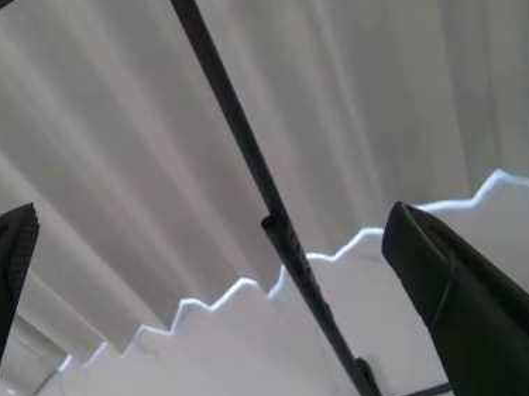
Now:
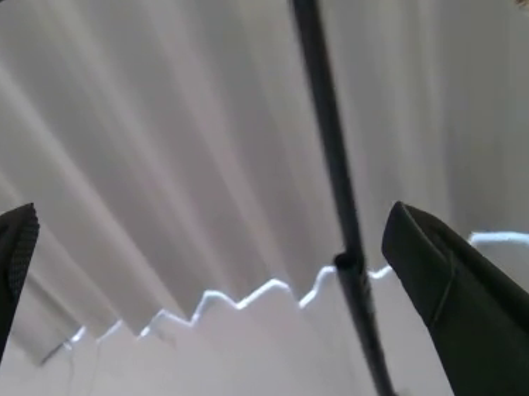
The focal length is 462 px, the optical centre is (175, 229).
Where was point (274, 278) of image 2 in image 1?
[242, 276]
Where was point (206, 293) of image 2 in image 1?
[182, 302]
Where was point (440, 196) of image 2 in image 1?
[373, 178]
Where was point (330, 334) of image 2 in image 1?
[300, 320]
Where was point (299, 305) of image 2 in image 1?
[268, 297]
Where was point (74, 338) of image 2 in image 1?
[61, 367]
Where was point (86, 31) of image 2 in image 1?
[32, 71]
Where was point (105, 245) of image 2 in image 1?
[77, 268]
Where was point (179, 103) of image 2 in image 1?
[126, 124]
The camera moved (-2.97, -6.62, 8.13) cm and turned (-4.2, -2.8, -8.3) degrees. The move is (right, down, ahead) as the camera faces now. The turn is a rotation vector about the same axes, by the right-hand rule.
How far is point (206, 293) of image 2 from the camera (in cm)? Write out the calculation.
Match in image 1: (182, 302)
Lens distortion: small
Corrected for the turn = (182, 302) rotated by (4.2, 2.8, 8.3) degrees = (196, 270)
Parallax in y = 270 − 293 = -23 px
Pixels from centre = 270 − 229 = 41 px
Depth = (focal length × move down − pixels from centre × move ahead) / parallax = (462 × (-6.62) − 41 × 8.13) / (-23) = (-3058.44 − 333.33) / (-23) = -3391.77 / (-23) = 147.5 cm
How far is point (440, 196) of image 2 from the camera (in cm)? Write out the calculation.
Match in image 1: (373, 178)
Lens distortion: small
Corrected for the turn = (373, 178) rotated by (4.2, 2.8, 8.3) degrees = (410, 174)
Parallax in x = 410 − 440 = -30 px
Pixels from centre = 410 − 175 = 235 px
Depth = (focal length × move right − pixels from centre × move ahead) / parallax = (462 × (-2.97) − 235 × 8.13) / (-30) = (-1372.14 − 1910.55) / (-30) = -3282.69 / (-30) = 109.4 cm
